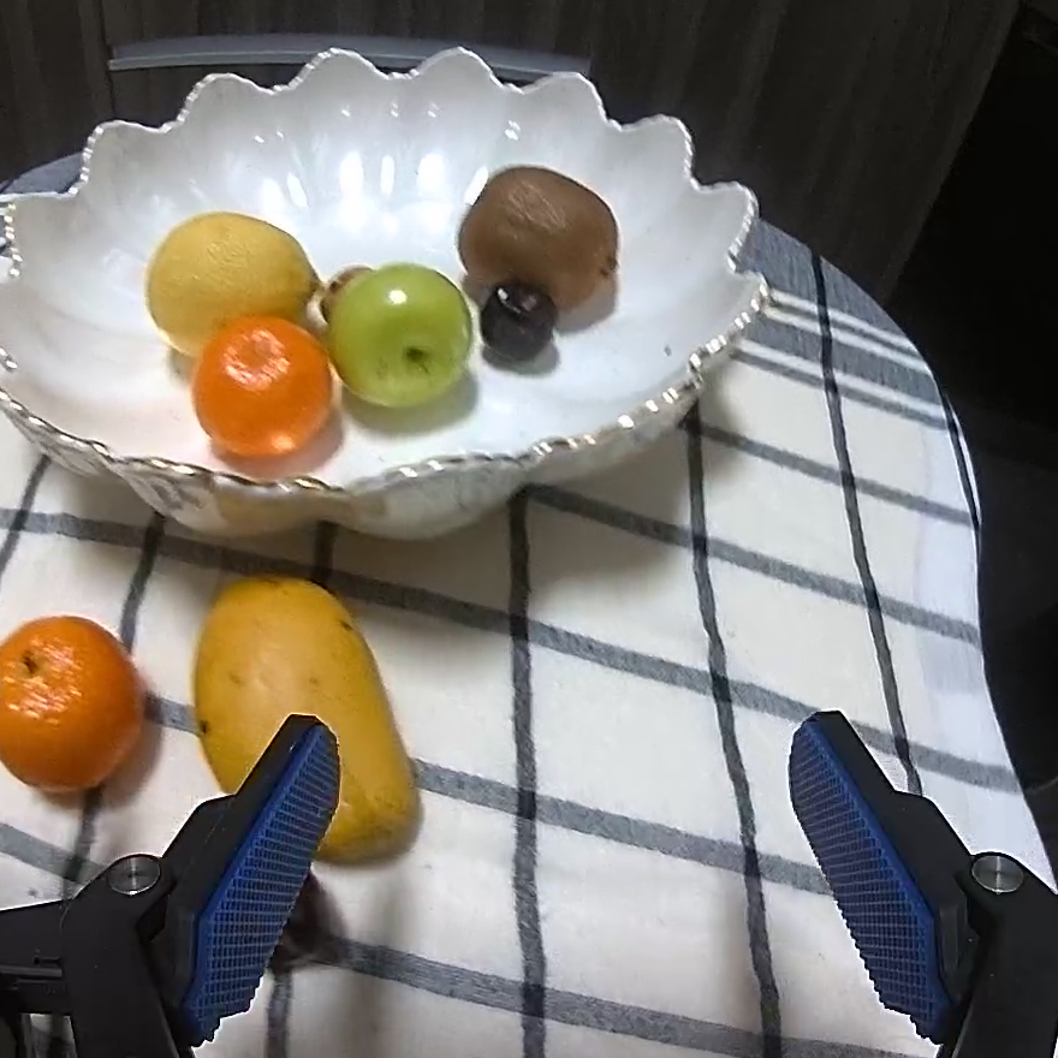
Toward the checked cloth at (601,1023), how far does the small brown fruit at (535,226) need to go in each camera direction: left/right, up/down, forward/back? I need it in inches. right 0.7 inches, then down 8.9 inches, then back 4.1 inches
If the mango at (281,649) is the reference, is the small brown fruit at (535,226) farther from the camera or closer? farther
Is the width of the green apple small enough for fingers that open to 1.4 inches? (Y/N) N
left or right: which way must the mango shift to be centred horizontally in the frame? right
